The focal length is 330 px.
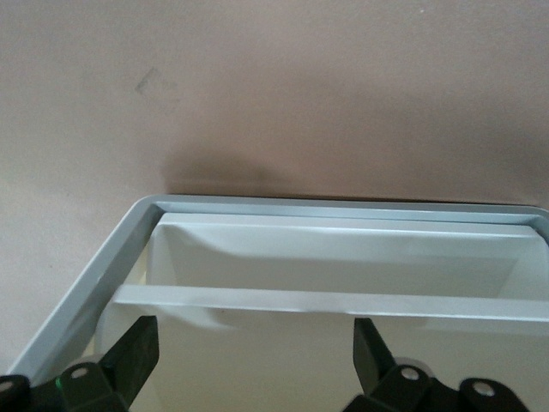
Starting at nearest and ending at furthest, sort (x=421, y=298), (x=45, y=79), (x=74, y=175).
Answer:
(x=421, y=298)
(x=45, y=79)
(x=74, y=175)

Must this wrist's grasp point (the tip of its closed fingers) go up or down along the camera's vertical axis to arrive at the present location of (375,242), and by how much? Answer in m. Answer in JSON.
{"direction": "up", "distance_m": 0.040}

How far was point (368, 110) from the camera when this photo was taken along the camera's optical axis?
198mm

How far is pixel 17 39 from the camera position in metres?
0.189

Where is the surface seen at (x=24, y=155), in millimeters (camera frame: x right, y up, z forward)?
(-179, 38, 233)

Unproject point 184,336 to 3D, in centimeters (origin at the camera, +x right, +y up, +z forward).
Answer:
(-5.0, -6.9, 18.0)

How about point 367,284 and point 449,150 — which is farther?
point 367,284

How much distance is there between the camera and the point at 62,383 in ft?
0.336

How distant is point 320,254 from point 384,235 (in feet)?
0.148

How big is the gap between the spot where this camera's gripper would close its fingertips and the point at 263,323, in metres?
0.007

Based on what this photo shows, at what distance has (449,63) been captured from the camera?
18.0 cm

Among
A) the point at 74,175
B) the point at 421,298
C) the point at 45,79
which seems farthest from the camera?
the point at 74,175

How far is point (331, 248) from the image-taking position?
229mm

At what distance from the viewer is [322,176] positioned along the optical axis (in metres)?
0.226

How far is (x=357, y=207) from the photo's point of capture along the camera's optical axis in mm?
223

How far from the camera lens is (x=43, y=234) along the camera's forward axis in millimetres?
275

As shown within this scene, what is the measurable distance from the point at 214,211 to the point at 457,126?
16.3cm

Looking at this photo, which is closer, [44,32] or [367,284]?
[44,32]

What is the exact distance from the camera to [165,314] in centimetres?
16.9

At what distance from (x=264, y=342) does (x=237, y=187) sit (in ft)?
0.348

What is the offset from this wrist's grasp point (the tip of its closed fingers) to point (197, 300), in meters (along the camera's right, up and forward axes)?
(-0.029, 0.017, 0.001)

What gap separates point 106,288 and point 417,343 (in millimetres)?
163

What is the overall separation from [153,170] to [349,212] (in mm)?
138

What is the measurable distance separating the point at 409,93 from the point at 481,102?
42mm

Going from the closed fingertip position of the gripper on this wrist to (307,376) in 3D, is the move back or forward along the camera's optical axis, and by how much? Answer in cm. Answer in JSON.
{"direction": "forward", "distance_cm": 3.2}

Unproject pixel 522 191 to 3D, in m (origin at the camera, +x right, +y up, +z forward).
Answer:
(0.165, 0.012, 0.221)
